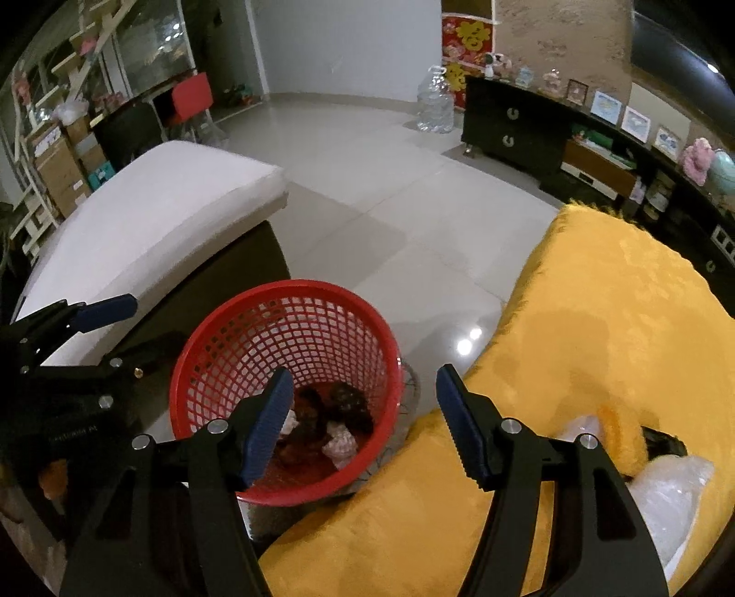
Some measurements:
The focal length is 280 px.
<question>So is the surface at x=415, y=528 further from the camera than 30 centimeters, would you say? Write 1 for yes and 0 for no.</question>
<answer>0</answer>
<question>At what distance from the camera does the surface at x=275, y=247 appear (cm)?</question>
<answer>Close to 55.1 centimeters.</answer>
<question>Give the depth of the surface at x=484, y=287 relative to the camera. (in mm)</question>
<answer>About 761 millimeters.</answer>
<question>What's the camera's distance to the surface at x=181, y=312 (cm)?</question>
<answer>Roughly 44.6 centimeters from the viewpoint.</answer>
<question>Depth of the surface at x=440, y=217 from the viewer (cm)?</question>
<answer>96.0 centimeters, roughly.</answer>
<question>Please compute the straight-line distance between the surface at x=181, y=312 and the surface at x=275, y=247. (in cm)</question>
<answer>roughly 23.0 centimeters</answer>
